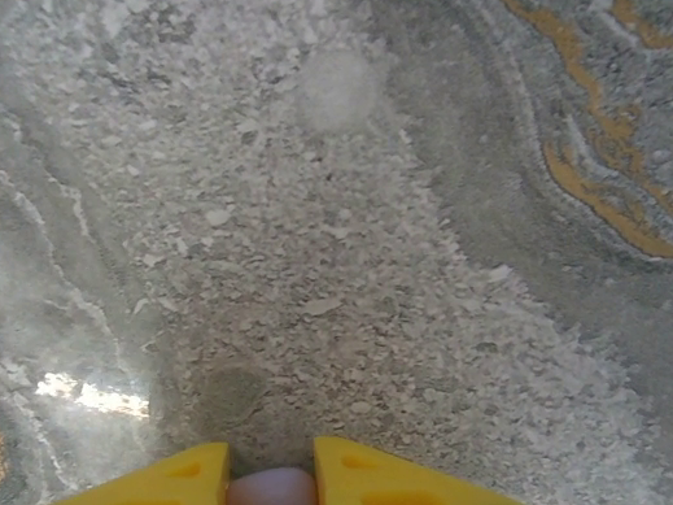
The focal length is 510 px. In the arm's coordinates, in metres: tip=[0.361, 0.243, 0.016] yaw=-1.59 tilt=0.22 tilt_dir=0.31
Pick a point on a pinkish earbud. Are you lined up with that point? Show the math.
Pinkish earbud: pixel (275, 497)
Spot straight below the gripper: (270, 463)
Offset right in the image: about 0.001 m
Offset up in the image: about -0.001 m
Image right, in the arm's axes = (cos(yaw), sin(yaw)) = (cos(-1.59), sin(-1.59)) = (-0.019, -1.000)
Image up, in the arm's axes = (-sin(yaw), cos(yaw)) = (1.000, -0.019)
Move = offset right * image right + offset up * image up = 0.001 * (-0.019, -1.000) + (-0.001) * (1.000, -0.019) = (-0.001, -0.001) m
Target = tip + move = (0.361, 0.243) + (-0.001, -0.001) = (0.360, 0.242) m
Distance to move = sqrt((-0.001)^2 + (-0.001)^2) = 0.001 m
Lined up (within 0.02 m)? 0.001 < 0.02, so yes
